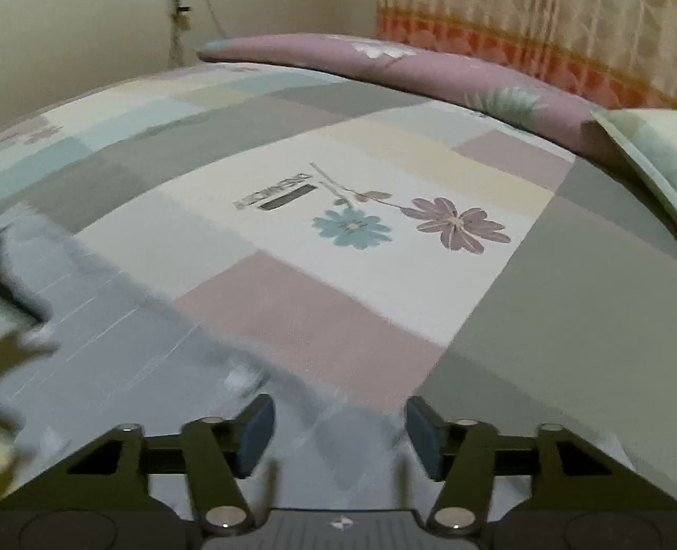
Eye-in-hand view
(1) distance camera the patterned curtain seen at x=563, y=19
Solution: 157.5 cm
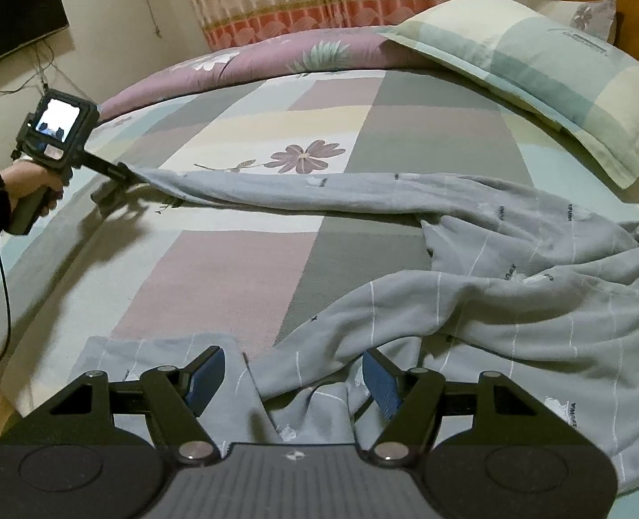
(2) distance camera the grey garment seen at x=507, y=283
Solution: 20.1 cm
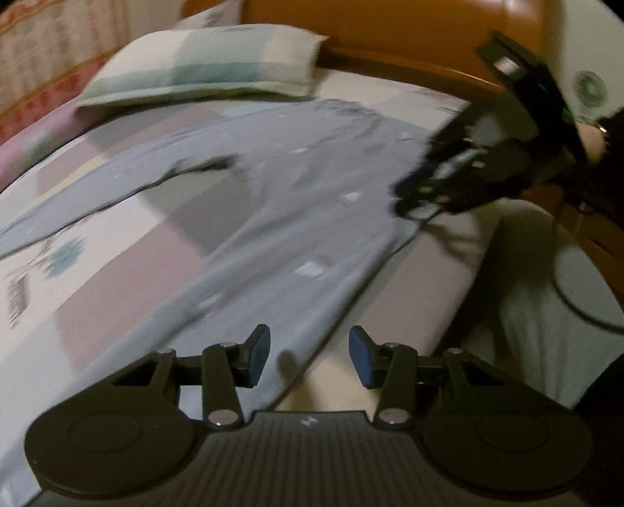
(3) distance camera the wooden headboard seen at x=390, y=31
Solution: 61.2 cm
